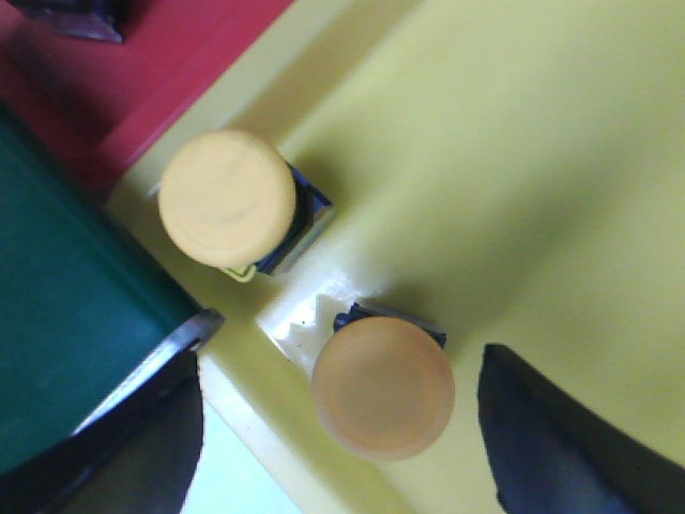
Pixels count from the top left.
the spot at (297,298) distance from viewpoint (cm):
22.0
the spot at (428,87) depth (cm):
21.6
the spot at (367,337) camera distance (cm):
14.6
depth separation the spot at (411,364) to the spot at (270,330) (cm):
7.6
lens-to-spot at (295,60) distance (cm):
19.4
